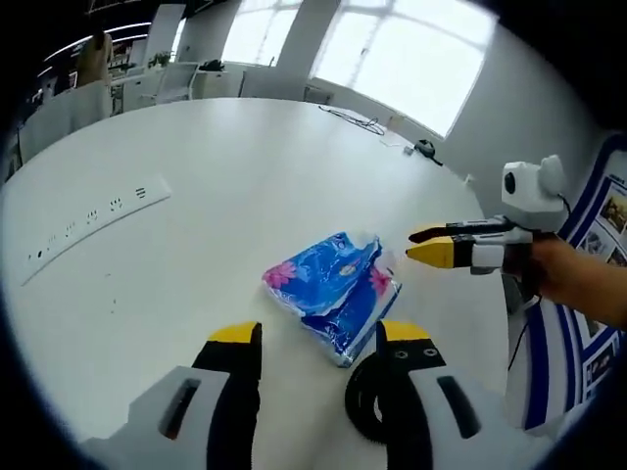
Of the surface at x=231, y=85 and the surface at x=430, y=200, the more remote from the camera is the surface at x=231, y=85.
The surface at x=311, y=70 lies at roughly 197 cm from the camera.
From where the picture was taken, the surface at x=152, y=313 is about 12 cm away.
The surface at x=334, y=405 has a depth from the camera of 12 cm.
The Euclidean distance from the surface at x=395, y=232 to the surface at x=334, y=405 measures 28 cm.
